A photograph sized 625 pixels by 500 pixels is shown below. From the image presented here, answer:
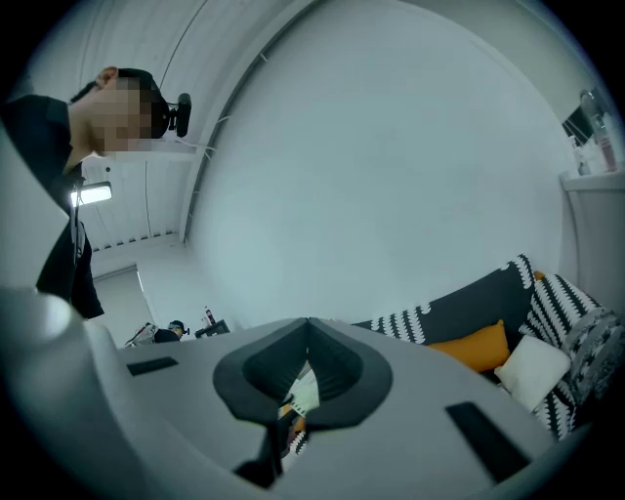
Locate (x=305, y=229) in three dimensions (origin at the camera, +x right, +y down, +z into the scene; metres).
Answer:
(-0.036, -0.103, 0.823)

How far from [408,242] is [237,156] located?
1.426m

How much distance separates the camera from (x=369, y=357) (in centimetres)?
5.6

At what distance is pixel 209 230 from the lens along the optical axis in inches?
64.24

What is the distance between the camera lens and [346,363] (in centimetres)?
6.4

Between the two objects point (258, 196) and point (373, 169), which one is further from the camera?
point (258, 196)

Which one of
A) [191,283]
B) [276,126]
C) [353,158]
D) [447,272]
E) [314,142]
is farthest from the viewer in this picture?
[191,283]

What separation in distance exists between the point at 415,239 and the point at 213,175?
1.968 meters

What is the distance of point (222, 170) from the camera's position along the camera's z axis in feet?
4.228

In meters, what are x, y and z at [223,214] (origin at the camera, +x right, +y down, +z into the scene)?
(-0.902, -0.337, 1.357)

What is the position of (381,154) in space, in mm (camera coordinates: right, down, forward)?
(301, -400, 542)

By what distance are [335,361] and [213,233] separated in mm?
1921

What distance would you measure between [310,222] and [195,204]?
7.042ft

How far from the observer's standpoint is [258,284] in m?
1.180

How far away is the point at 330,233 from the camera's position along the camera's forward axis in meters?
0.740

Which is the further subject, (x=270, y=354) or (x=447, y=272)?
(x=447, y=272)

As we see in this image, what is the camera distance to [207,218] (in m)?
1.627

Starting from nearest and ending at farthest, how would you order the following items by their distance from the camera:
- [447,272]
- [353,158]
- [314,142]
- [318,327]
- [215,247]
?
[318,327], [447,272], [353,158], [314,142], [215,247]

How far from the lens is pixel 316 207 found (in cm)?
76.0

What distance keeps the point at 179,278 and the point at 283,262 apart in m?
2.216

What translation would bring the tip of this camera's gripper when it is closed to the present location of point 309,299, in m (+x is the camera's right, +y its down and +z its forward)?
(-0.009, 0.273, 0.787)

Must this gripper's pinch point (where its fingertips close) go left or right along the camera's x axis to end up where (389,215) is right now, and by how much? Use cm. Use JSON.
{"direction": "right", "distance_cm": 33.4}

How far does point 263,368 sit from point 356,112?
906mm

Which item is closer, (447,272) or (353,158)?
(447,272)

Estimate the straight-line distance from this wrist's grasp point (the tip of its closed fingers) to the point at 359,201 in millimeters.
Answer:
629

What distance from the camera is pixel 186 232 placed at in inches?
96.38

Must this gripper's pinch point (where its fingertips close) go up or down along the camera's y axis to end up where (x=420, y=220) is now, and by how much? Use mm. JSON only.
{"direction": "up", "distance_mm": 161}
